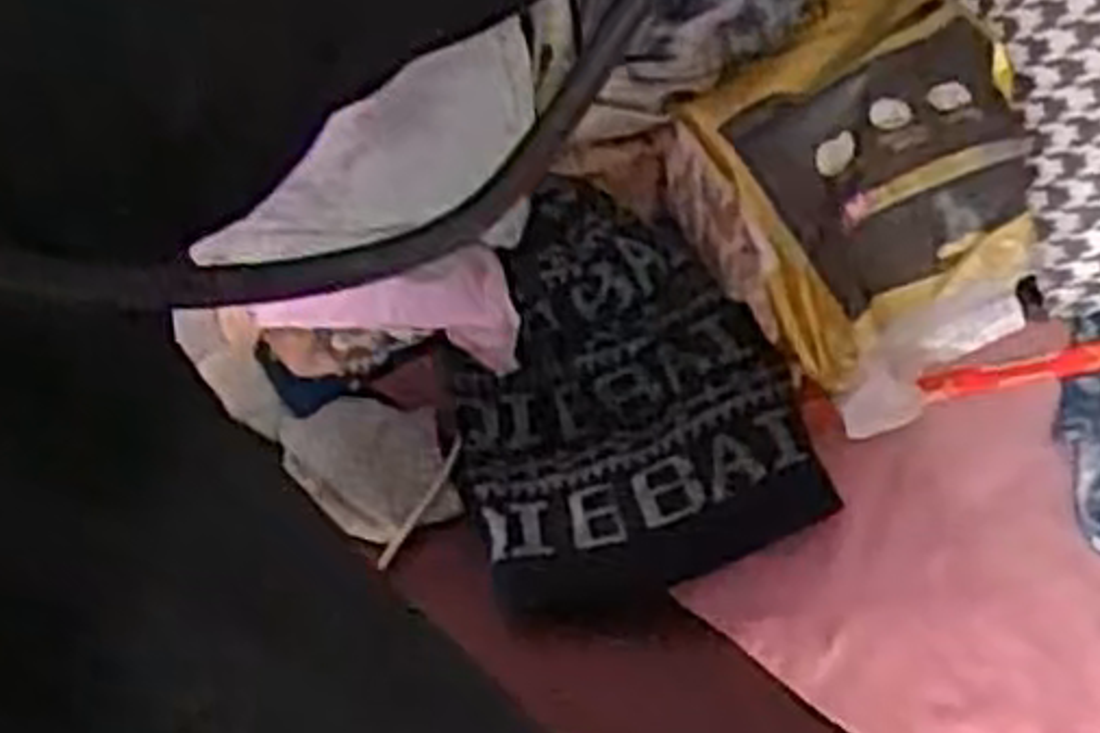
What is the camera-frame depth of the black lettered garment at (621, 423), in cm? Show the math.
Opposite edges: (555, 180), (713, 571)
True size parallel to the image plane ≈ 20.5 cm
Apparent size = √((713 - 555)² + (571 - 180)²) = 422 px
Focal length ≈ 1530 px
Distance from the camera = focal length × true size / apparent size = 1530 × 20.5 / 422 = 74.3 cm
